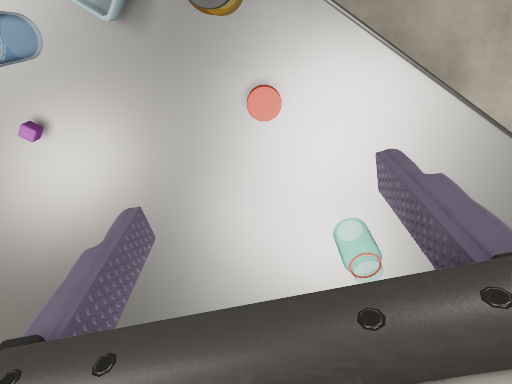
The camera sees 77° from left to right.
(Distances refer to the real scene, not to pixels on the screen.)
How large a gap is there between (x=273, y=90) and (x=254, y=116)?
0.160ft

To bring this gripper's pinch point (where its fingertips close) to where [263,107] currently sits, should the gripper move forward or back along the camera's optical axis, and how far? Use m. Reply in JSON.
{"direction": "forward", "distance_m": 0.346}

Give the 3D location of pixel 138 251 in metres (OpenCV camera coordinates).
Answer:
(-0.052, 0.026, 0.143)

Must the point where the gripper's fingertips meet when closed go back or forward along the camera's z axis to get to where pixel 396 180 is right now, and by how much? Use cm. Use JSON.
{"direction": "back", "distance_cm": 3.3}

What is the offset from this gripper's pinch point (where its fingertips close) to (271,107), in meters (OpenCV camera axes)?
(0.023, -0.134, 0.346)

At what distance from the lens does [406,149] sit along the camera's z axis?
54.8 cm

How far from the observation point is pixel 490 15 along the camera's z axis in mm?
1210

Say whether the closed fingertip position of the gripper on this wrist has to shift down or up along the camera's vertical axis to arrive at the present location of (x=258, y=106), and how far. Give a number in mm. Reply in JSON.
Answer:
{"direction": "up", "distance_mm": 135}

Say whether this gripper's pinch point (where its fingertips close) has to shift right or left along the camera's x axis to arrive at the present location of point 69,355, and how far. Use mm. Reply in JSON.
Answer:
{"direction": "left", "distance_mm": 39}

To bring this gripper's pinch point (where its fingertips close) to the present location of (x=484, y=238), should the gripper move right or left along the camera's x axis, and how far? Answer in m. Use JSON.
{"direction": "right", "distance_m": 0.057}

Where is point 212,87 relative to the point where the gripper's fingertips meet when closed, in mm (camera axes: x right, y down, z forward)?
(-68, -165, 347)

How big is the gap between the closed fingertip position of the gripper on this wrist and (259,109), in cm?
37.1

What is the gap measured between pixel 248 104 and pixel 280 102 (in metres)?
0.049

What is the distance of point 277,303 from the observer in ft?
0.210

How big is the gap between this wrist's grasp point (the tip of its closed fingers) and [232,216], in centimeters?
46.2

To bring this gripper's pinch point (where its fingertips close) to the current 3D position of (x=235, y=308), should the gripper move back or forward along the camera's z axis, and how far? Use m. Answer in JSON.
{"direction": "back", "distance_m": 0.087}

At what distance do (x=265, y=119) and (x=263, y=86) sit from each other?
0.165 feet

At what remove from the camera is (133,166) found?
56.2 cm

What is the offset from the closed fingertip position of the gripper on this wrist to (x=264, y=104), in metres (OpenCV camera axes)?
(0.012, -0.138, 0.344)

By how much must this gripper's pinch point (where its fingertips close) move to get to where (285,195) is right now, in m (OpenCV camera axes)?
(0.053, 0.004, 0.437)
